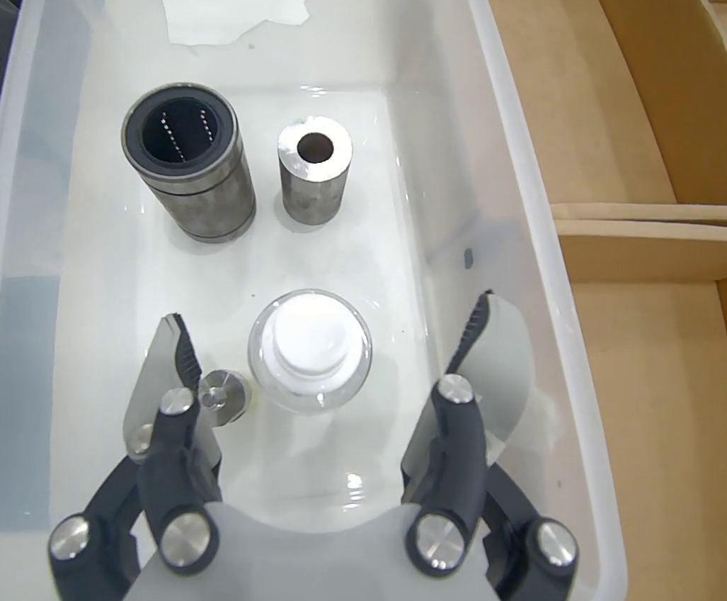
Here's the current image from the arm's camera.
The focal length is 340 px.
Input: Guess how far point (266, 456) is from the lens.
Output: 18.5 cm.
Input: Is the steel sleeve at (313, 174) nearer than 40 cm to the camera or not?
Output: yes
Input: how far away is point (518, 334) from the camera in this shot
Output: It's about 9.8 cm away.
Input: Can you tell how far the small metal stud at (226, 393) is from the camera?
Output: Roughly 14.2 cm.
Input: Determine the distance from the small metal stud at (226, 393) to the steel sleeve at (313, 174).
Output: Looks like 11.3 cm.
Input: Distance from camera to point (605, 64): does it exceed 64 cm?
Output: no
